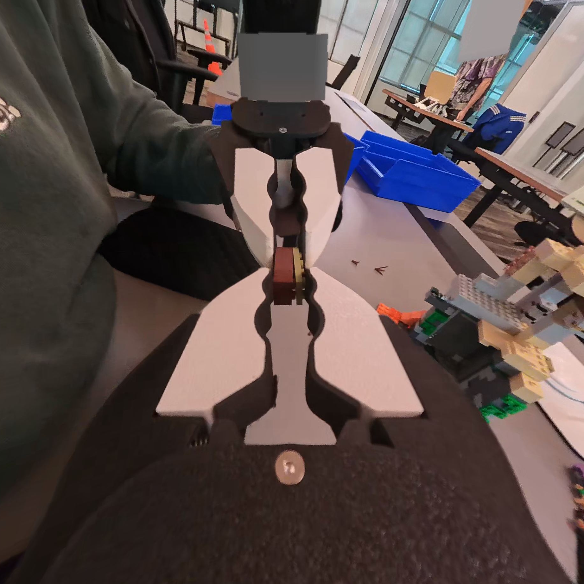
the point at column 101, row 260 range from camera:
262mm
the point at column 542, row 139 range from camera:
3871mm
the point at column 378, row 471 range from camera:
50mm
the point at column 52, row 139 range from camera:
168mm
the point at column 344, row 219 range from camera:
525mm
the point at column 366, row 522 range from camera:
44mm
